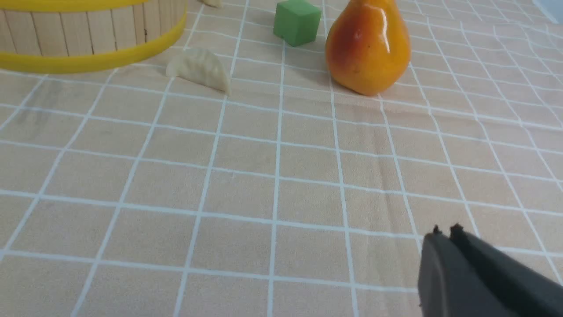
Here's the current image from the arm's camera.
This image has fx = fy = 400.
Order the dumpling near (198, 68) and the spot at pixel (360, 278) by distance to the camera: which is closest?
The spot at pixel (360, 278), it seems.
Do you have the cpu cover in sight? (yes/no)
no
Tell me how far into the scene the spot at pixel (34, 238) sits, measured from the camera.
It's about 225 millimeters away.
